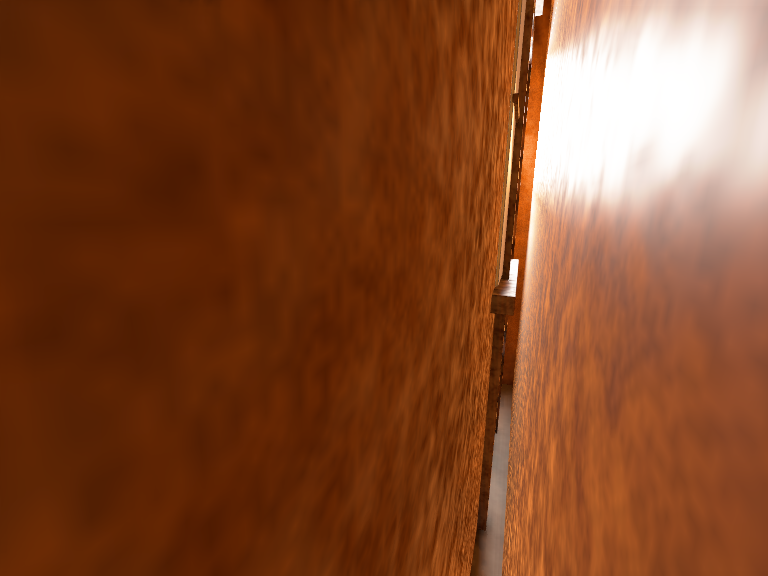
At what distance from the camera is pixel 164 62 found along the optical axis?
0.068 metres

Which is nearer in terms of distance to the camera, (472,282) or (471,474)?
(472,282)

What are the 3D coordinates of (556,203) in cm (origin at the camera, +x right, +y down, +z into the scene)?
(29.8, -14.6, 59.9)

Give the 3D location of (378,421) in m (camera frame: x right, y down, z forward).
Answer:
(-0.003, 0.078, 0.202)

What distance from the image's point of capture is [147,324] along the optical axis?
0.227 ft

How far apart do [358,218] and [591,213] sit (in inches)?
8.90

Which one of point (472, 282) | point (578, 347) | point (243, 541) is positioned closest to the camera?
point (243, 541)

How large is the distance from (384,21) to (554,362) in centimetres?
40.0

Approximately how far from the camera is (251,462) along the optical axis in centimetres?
10.2

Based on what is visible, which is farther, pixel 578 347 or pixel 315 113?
pixel 578 347

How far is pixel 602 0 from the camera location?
331mm

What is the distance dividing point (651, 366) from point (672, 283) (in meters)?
0.034

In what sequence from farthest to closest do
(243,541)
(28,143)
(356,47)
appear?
(356,47), (243,541), (28,143)

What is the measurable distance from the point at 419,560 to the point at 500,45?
0.816 m

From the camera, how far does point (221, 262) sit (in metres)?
0.085

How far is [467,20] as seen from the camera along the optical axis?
1.117ft

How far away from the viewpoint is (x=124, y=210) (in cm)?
6.3

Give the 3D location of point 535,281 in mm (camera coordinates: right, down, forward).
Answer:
(445, -19, 1020)

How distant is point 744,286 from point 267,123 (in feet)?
0.424

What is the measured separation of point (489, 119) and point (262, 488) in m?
0.637

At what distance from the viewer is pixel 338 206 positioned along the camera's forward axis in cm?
13.6

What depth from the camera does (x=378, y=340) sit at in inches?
7.50

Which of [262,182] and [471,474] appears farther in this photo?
[471,474]
